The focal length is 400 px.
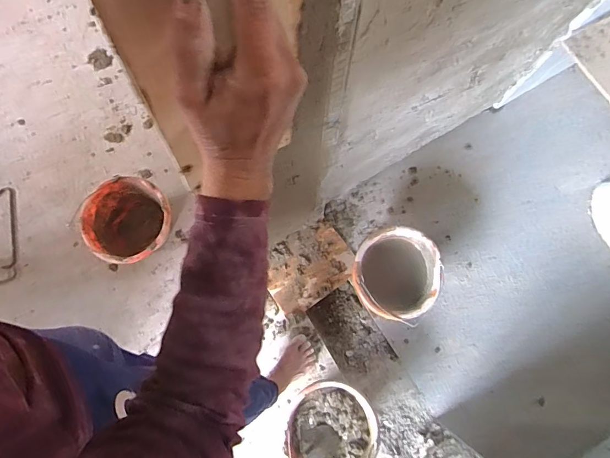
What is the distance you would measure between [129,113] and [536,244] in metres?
1.394

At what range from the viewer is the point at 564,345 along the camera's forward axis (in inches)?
47.89

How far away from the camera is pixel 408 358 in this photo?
1.183 m

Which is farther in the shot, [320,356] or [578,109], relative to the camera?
[578,109]

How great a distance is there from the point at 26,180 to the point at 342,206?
1031 millimetres

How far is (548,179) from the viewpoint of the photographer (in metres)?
1.283

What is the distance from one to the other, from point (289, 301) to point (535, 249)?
78.7 centimetres

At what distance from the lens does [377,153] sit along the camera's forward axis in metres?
1.037

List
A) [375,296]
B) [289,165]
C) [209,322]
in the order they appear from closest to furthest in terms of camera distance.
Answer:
[209,322] < [289,165] < [375,296]

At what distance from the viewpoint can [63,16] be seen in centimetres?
138.8

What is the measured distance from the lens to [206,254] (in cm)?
30.0

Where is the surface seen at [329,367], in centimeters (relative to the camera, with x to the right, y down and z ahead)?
(7.2, 40.5, 116.0)

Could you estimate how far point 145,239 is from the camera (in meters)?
1.229

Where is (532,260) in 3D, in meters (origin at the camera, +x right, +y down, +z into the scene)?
(0.706, 0.097, 1.234)

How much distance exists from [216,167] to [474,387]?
1158 millimetres

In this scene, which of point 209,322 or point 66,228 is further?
point 66,228

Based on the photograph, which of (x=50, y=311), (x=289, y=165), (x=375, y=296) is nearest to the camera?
(x=289, y=165)

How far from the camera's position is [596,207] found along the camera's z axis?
1233 mm

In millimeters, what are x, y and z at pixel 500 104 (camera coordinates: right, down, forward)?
(647, -412, 1312)

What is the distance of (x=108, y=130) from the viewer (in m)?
1.327

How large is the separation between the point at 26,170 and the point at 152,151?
0.408 m

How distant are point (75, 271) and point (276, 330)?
2.156 ft
